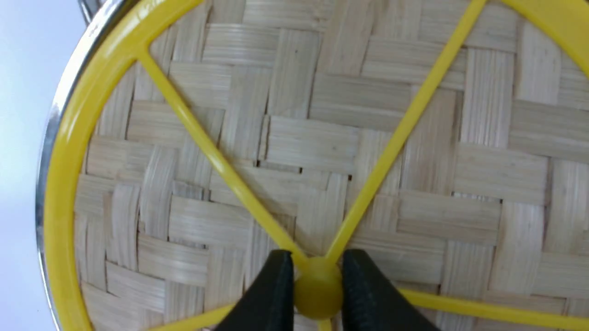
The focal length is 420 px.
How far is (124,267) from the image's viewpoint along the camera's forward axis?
123 millimetres

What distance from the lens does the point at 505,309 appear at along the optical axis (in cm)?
11.5

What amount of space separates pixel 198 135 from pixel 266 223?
0.106ft

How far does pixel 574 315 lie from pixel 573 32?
77 mm

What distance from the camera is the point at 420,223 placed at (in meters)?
0.118

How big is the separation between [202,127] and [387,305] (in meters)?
0.071

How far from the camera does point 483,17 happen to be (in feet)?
0.385

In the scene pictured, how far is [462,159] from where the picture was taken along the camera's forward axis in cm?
11.7

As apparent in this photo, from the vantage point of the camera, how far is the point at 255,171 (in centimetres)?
11.8

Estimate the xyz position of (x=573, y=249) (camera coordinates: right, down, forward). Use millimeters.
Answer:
(73, 21, 114)

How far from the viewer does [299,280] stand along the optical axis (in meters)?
0.101

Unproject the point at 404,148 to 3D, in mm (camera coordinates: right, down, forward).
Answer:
(28, -7, 118)

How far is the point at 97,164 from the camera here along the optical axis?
0.422ft

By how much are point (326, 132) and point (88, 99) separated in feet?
0.244

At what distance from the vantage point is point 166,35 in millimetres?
124

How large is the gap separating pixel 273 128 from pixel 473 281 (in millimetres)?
70

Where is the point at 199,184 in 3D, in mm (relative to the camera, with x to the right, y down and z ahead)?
(-30, 3, 122)

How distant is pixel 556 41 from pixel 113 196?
13.3 cm
